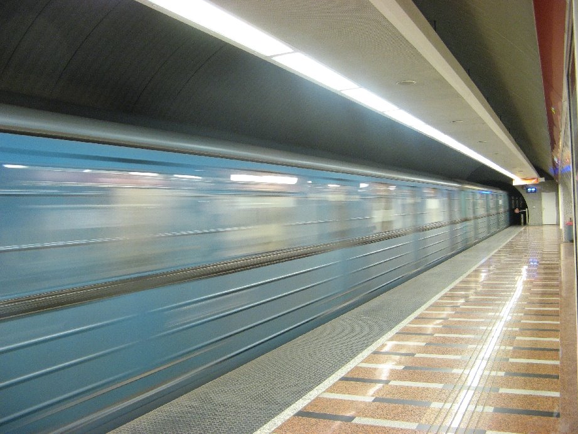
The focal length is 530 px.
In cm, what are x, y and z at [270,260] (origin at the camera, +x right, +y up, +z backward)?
(-18, -43, -520)

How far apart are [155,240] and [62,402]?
1.20 m

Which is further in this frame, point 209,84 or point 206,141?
point 209,84

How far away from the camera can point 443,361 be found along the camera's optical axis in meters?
4.90

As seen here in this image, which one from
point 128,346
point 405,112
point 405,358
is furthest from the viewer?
point 405,112

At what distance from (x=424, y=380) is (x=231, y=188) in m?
2.28

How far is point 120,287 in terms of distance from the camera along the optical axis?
347 cm

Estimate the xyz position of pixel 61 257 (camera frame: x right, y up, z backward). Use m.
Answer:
(-1.33, -0.24, -3.11)

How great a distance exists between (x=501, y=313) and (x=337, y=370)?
334cm

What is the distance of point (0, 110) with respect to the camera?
283cm

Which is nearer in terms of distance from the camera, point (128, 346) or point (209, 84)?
point (128, 346)

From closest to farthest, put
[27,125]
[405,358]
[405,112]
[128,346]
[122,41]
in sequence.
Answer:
[27,125] → [128,346] → [122,41] → [405,358] → [405,112]

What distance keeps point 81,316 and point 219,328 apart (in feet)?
4.75

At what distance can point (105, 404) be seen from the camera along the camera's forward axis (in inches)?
132

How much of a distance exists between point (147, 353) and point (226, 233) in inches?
49.8

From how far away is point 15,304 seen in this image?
2.85 meters

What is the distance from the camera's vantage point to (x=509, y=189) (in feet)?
111

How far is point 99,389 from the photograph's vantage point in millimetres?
3301

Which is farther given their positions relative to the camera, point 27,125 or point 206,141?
point 206,141

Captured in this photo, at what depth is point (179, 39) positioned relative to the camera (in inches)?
179

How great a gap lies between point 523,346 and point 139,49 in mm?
4564

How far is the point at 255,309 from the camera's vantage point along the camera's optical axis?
494 cm

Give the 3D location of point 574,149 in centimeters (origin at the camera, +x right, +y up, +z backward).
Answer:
(163, 39, -303)
